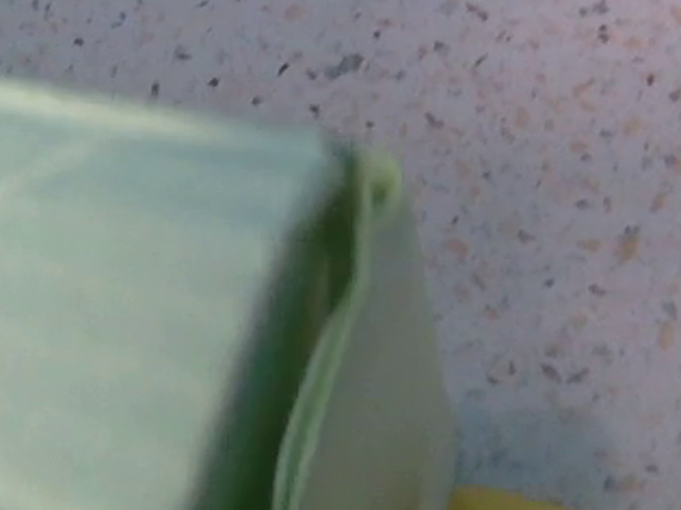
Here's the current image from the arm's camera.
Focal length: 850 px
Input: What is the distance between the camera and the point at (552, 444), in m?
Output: Maybe 0.134 m.
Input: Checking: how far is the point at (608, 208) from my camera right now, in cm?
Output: Depth: 14.2 cm.
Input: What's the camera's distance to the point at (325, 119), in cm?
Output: Its depth is about 15.6 cm.
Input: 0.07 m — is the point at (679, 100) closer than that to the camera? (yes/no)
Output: No
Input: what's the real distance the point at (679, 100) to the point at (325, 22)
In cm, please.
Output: About 6.5 cm.
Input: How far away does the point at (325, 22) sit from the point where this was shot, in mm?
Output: About 161 mm from the camera.
